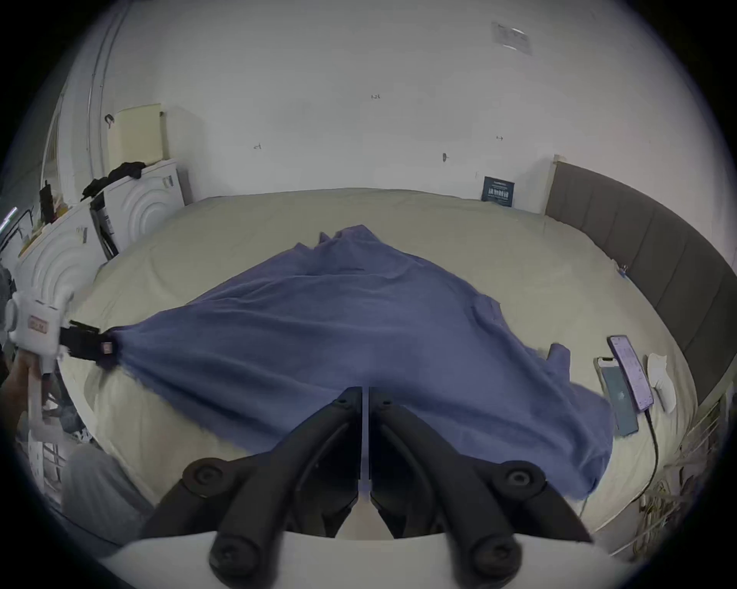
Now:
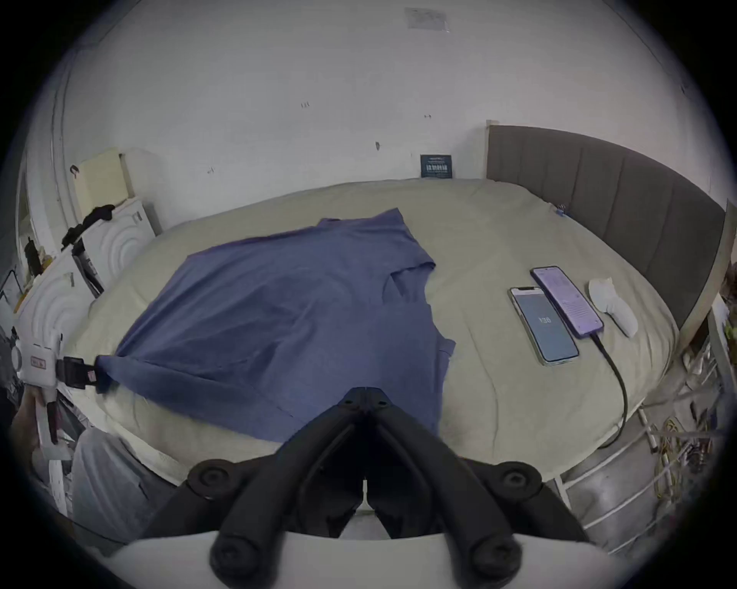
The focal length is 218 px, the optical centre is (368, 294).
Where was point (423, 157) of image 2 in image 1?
[487, 179]
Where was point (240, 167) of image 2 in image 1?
[290, 149]
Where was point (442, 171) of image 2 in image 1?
[503, 197]
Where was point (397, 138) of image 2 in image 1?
[465, 154]
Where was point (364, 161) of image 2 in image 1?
[427, 171]
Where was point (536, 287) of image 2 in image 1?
[613, 357]
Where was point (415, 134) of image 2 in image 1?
[484, 154]
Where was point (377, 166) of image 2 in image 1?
[439, 179]
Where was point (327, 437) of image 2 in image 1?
on the gripper
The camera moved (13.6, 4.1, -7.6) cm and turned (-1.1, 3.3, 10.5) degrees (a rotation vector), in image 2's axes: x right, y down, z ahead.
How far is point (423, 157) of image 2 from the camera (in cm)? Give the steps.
In image 1: (487, 179)
Lens distortion: too large to triangulate
Depth: about 98.7 cm
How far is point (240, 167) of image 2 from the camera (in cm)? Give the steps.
In image 1: (290, 149)
Lens distortion: too large to triangulate
Depth: about 95.5 cm
